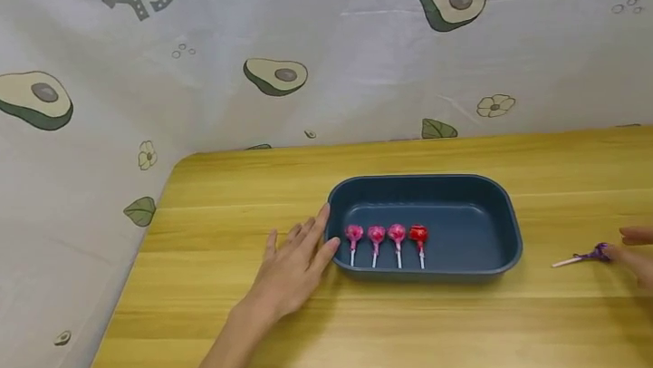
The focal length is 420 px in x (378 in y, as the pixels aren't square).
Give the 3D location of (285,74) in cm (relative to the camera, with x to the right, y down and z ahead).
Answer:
(-6.2, -18.6, 62.8)

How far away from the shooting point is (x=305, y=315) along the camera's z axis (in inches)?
22.45

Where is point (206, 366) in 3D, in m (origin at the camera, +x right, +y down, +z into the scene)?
(-0.124, 0.206, 0.460)

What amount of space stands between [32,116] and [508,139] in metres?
0.691

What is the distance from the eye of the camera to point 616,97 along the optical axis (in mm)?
642

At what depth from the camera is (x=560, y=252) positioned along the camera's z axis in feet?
1.864

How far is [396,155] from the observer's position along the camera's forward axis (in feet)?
2.401

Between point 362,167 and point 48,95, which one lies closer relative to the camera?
point 48,95

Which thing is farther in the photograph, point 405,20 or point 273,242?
point 273,242

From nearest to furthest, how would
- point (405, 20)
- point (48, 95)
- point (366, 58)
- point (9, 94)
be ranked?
point (9, 94), point (48, 95), point (405, 20), point (366, 58)

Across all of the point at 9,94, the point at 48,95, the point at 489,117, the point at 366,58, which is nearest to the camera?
the point at 9,94

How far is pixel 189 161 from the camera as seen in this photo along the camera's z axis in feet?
2.567

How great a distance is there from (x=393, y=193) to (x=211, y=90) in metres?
0.343

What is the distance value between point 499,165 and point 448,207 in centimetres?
13.4

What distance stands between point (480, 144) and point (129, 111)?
0.572 metres

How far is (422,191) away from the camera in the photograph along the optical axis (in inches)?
25.12

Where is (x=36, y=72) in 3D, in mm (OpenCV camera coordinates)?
(-335, -143, 466)

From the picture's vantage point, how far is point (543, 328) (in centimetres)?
51.0

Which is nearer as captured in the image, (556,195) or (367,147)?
(556,195)

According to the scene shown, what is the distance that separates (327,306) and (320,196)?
0.653ft

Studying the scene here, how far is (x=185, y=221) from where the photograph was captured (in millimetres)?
704

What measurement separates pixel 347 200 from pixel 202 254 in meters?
0.237

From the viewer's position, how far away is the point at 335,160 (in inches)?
29.33
